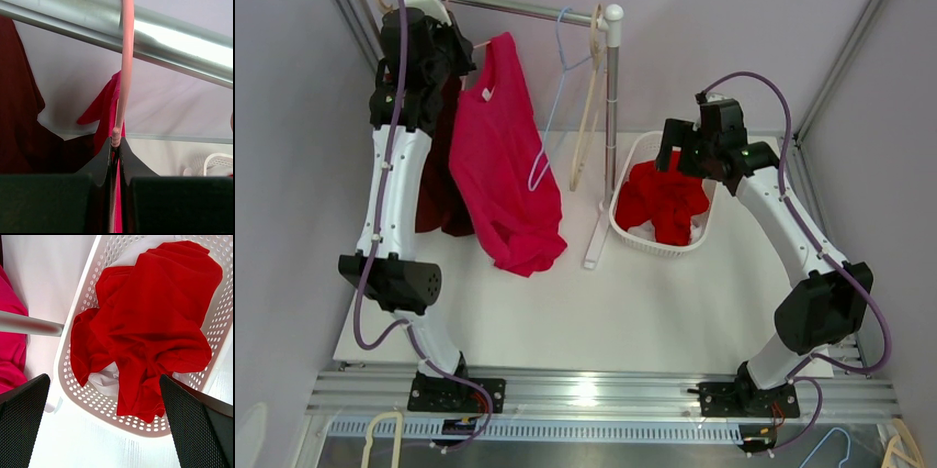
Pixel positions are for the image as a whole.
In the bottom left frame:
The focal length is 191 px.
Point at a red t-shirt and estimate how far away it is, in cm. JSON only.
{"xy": [153, 323], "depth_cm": 24.3}
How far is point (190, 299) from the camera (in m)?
0.25
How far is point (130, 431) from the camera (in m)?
0.29
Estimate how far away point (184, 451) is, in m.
0.10
